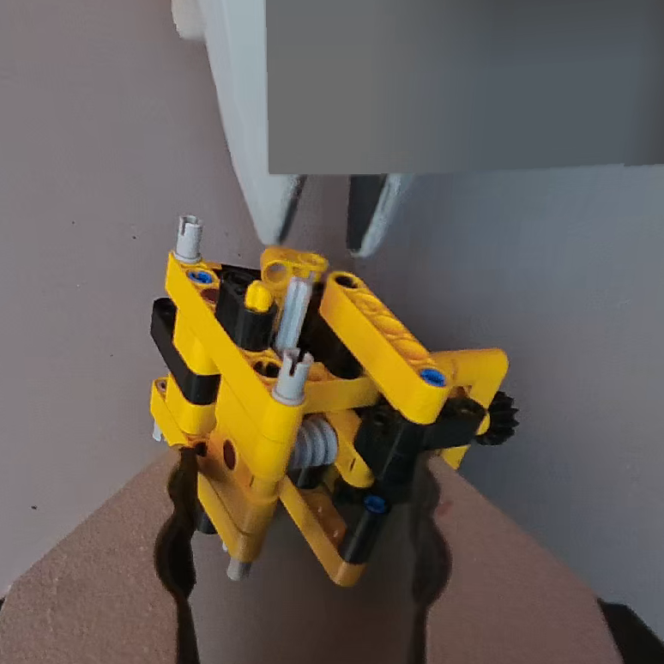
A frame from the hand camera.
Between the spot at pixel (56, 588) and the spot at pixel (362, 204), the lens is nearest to the spot at pixel (56, 588).
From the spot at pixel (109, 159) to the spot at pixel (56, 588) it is 186 millimetres.
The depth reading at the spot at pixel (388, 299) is 216 millimetres.
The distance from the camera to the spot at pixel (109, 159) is 248 millimetres.
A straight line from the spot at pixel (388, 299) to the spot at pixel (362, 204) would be 54 millimetres long.
